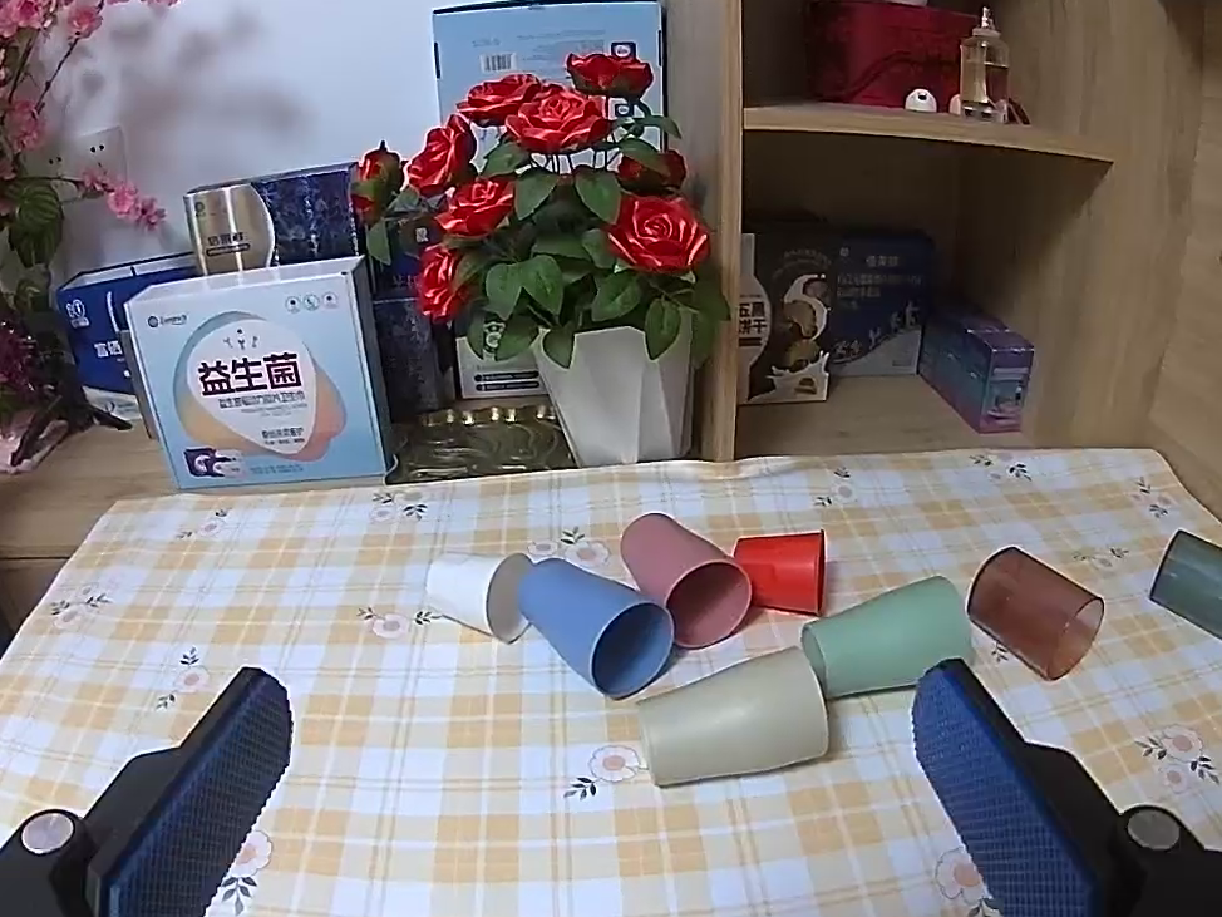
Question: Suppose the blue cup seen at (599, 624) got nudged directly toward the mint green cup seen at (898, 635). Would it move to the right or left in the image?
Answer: right

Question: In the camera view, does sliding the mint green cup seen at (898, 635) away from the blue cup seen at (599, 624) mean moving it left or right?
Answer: right

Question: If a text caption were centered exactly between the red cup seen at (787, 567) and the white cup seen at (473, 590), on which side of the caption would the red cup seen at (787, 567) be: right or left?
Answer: right

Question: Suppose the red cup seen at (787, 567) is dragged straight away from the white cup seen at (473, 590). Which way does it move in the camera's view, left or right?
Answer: right

